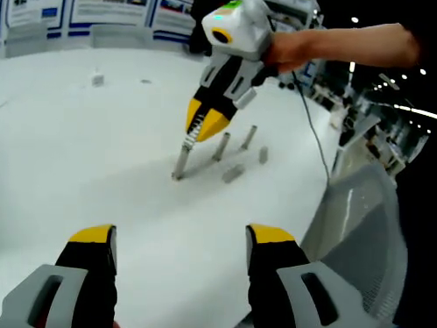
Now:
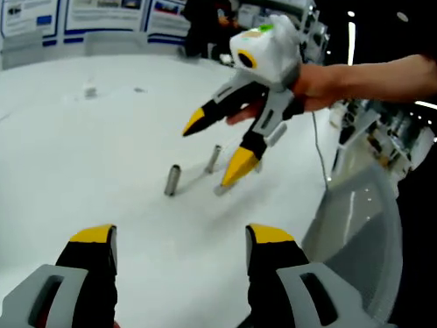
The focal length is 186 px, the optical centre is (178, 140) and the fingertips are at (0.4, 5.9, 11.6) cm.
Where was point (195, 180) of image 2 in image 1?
[200, 167]
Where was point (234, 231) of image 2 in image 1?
[235, 222]
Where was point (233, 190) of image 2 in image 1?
[237, 181]
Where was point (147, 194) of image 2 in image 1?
[149, 179]
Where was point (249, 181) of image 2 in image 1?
[252, 173]
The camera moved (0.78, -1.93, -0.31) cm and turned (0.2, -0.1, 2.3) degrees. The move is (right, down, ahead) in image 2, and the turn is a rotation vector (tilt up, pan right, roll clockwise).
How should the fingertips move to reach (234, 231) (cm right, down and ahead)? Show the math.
In image 1: (235, 222)
Lens distortion: too large to triangulate
Depth by eye ≈ 24.3 cm
Right of the camera ≈ 8.3 cm
Down from the camera ≈ 13.6 cm
Offset = (right, down, depth) - fingertips = (8.3, 13.6, 24.3) - (0.4, 5.9, 11.6) = (7.9, 7.7, 12.7) cm
Between the fingers? no
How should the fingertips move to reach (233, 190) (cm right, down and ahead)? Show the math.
In image 1: (237, 181)
Lens distortion: small
Corrected for the turn = (237, 181) rotated by (-0.2, 0.1, -2.3) degrees = (239, 179)
Parallax in y = 179 - 190 = -11 px
Pixels from centre = 179 - 140 = 39 px
Depth = (focal length * move down - pixels from centre * move ahead) / parallax = (186 * (-1.93) - 39 * (-0.31)) / (-11) = (-358.98 - (-12.09)) / (-11) = -346.89 / (-11) = 31.5 cm
Right of the camera ≈ 10.0 cm
Down from the camera ≈ 9.0 cm
Offset = (right, down, depth) - fingertips = (10.0, 9.0, 31.5) - (0.4, 5.9, 11.6) = (9.6, 3.1, 19.9) cm
Between the fingers? no
